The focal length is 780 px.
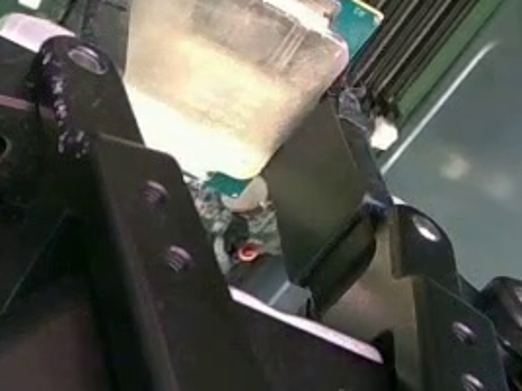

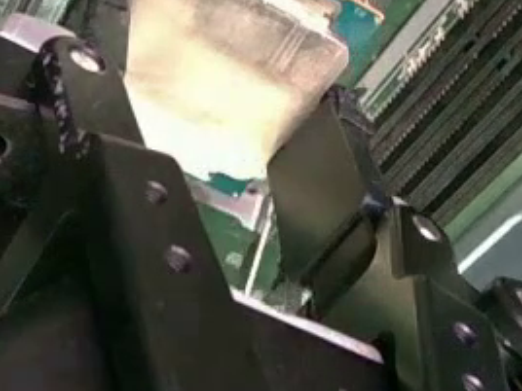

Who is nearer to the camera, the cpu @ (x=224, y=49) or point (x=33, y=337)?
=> point (x=33, y=337)
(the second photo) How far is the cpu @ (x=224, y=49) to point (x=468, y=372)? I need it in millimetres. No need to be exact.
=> approx. 74 mm
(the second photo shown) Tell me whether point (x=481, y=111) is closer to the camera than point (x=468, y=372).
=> nope
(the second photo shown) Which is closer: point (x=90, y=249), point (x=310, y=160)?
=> point (x=90, y=249)
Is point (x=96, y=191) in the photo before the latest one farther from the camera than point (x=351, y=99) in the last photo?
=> nope
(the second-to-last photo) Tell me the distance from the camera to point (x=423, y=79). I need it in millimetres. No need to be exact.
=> approx. 290 mm
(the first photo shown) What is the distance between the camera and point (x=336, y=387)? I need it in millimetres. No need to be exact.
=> approx. 88 mm
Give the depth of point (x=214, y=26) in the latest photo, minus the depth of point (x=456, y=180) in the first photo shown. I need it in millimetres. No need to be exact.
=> -132 mm
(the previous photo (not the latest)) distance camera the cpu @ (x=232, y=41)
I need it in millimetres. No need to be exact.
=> approx. 141 mm
